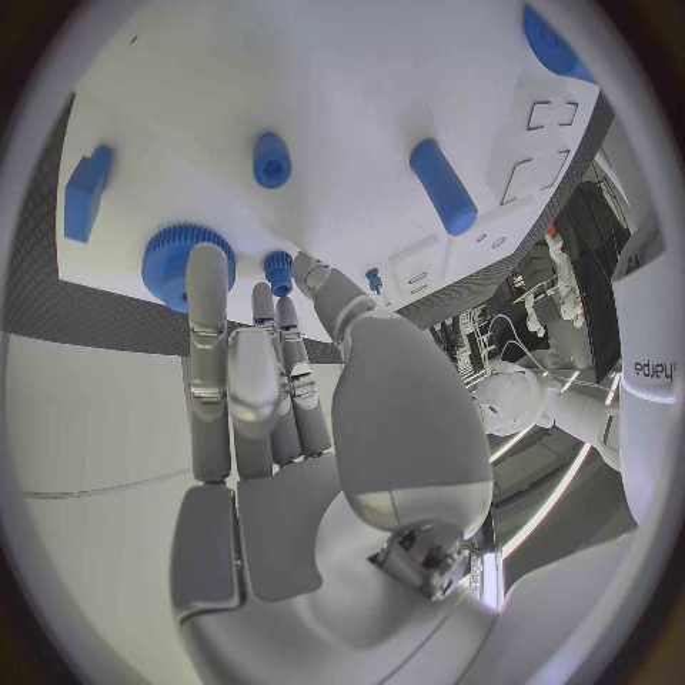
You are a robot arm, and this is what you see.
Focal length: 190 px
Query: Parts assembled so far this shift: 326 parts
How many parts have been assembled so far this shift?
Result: 326 parts
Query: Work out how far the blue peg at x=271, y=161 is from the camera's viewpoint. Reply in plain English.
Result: The camera is separated from the blue peg at x=271, y=161 by 0.054m.
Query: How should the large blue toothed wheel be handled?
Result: Hold it gently by its rim and keep it level so its teeth don't get damaged.
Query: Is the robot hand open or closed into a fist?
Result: It is partly open, with its fingers extended rather than closed into a fist.
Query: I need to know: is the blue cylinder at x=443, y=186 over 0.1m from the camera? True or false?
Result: False.
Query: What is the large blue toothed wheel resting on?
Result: It is on the white board, near its edge.
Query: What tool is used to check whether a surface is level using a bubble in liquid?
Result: A spirit level
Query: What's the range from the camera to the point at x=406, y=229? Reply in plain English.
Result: From where the picture was taken, the point at x=406, y=229 is about 0.149m away.
